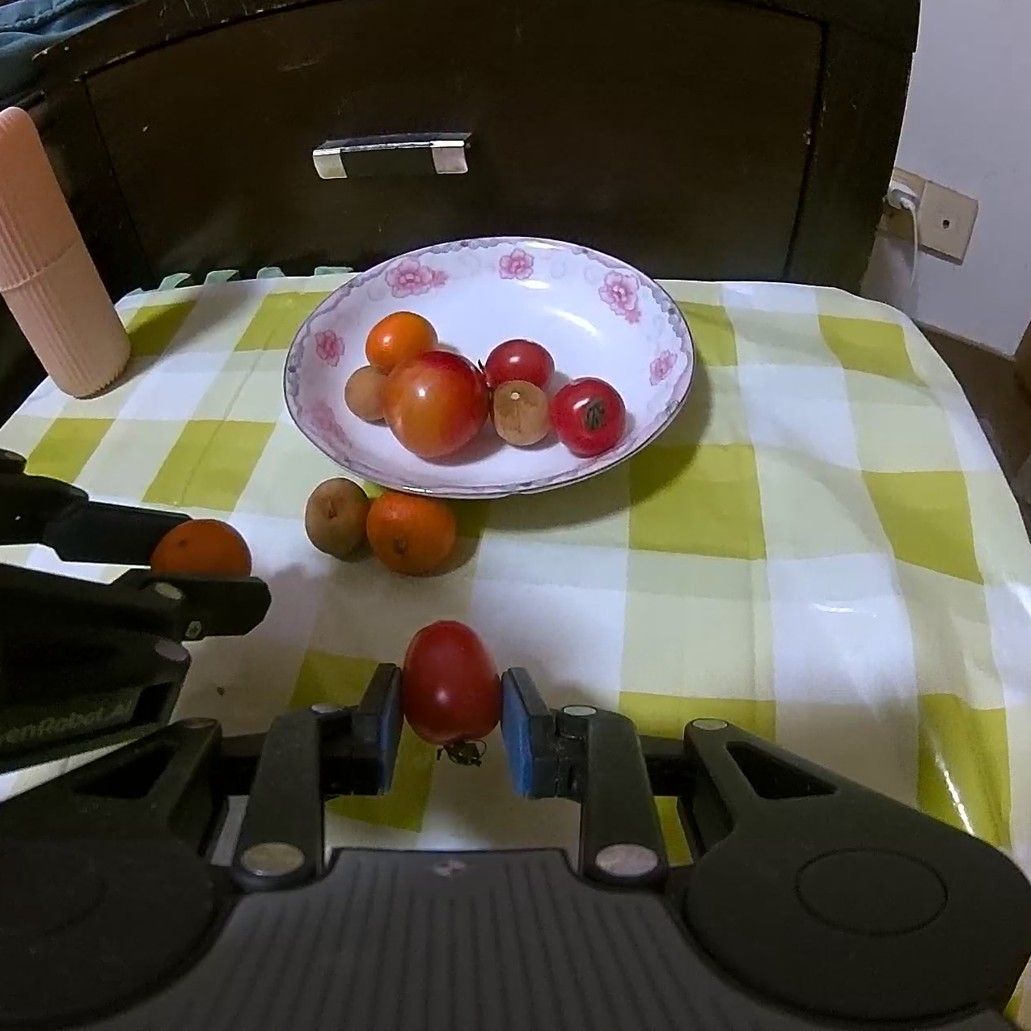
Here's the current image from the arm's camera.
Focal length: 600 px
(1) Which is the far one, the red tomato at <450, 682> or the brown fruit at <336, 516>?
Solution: The brown fruit
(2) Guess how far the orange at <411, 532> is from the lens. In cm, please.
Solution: 21.7 centimetres
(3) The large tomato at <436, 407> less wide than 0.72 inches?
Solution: No
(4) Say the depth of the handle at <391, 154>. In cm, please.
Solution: 28.3 centimetres
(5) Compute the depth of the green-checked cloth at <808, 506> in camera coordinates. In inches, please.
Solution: 8.6 inches
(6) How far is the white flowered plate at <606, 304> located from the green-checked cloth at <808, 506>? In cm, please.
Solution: 14.5 centimetres
